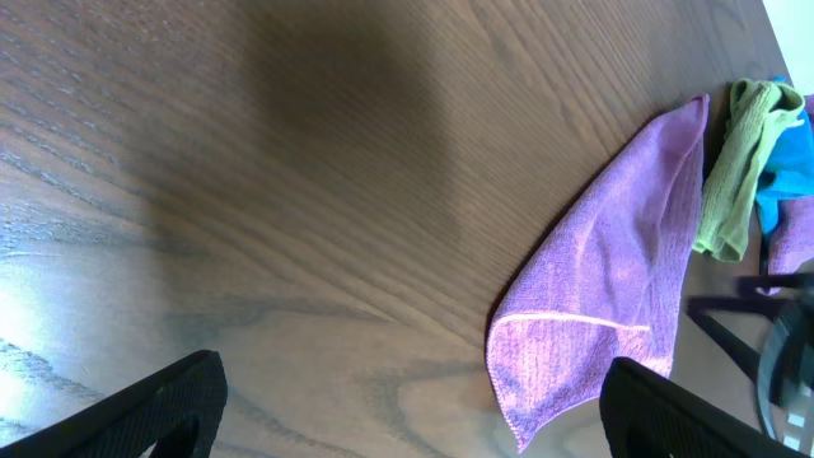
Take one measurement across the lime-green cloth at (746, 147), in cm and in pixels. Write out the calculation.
Real span: about 18.9 cm
Opposite edges: (705, 251), (773, 83)
Span in the image = sqrt((773 - 705)^2 + (251 - 83)^2) = 181 px
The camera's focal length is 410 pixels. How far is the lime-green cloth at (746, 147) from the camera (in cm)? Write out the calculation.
Depth = focal length * real span / span in the image = 410 * 18.9 / 181 = 42.8 cm
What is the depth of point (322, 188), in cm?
20.5
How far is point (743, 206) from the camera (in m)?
0.436
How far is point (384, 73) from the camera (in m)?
0.218
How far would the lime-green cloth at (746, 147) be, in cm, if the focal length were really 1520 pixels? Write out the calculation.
Depth = focal length * real span / span in the image = 1520 * 18.9 / 181 = 158.7 cm
